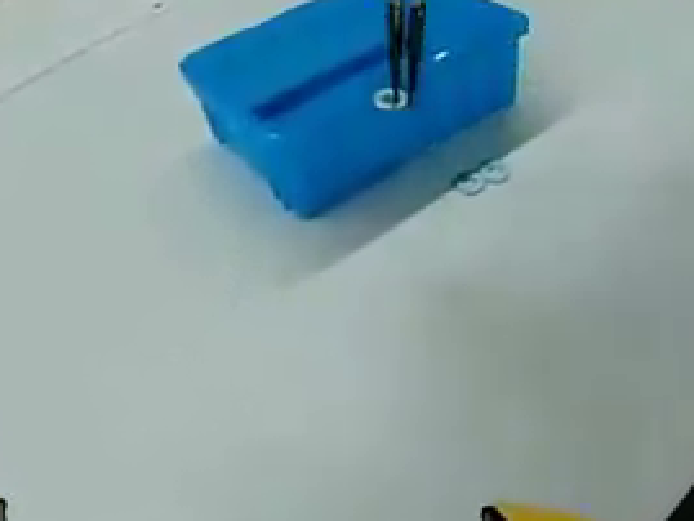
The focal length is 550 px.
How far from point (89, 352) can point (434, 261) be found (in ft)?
0.533

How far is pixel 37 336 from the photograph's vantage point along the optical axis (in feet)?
0.781

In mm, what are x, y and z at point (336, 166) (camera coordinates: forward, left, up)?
(247, 4, 43)

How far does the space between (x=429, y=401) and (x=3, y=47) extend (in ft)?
2.137

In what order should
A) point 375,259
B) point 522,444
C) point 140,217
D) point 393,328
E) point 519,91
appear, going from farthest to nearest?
point 519,91
point 140,217
point 375,259
point 393,328
point 522,444

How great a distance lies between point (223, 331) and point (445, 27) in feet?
0.781

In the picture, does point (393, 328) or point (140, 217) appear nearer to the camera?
point (393, 328)

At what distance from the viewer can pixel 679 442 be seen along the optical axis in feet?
0.549

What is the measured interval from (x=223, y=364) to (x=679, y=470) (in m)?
0.186

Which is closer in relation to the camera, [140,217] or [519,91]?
[140,217]

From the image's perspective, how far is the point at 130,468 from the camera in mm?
190

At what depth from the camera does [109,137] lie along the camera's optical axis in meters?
0.345

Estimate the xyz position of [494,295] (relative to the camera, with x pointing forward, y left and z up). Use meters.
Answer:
(0.223, -0.062, -0.015)

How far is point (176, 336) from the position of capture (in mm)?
229

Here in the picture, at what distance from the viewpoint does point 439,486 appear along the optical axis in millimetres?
175

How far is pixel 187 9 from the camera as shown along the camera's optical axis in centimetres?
48.5

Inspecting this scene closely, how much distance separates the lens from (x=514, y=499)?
0.168m

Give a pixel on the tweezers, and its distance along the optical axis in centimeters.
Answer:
(401, 39), 20.5 centimeters
